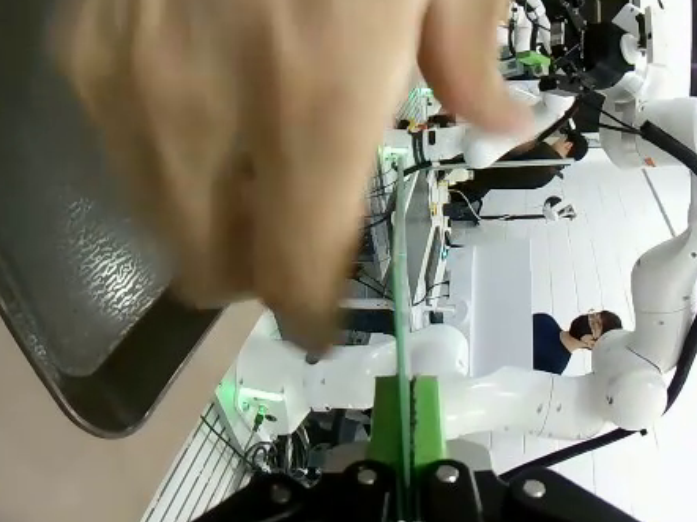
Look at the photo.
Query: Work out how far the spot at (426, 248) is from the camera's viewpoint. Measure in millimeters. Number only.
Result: 2345
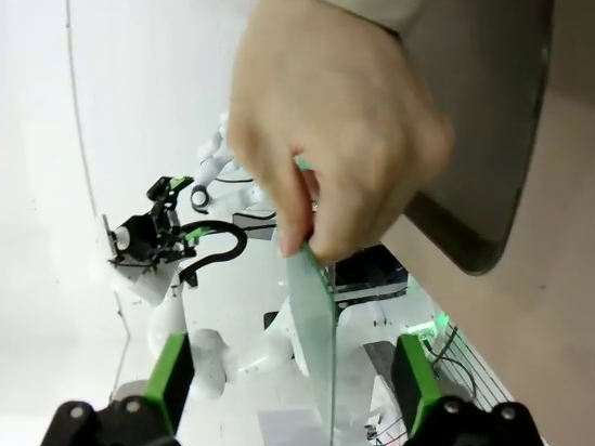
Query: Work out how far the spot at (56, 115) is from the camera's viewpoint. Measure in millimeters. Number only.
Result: 2510
